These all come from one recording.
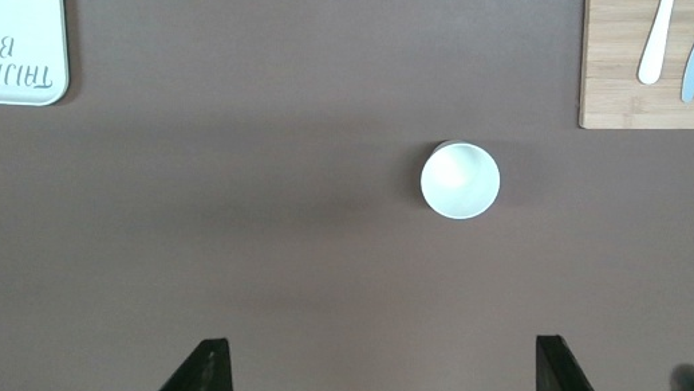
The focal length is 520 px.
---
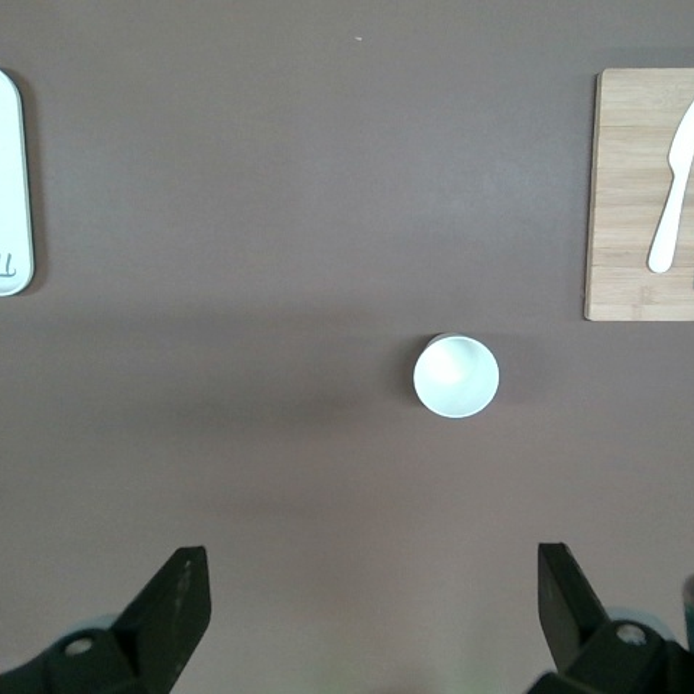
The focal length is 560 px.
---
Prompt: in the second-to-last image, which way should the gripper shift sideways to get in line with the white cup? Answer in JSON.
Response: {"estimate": "right"}

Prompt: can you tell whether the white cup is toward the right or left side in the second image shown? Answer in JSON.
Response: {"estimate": "right"}

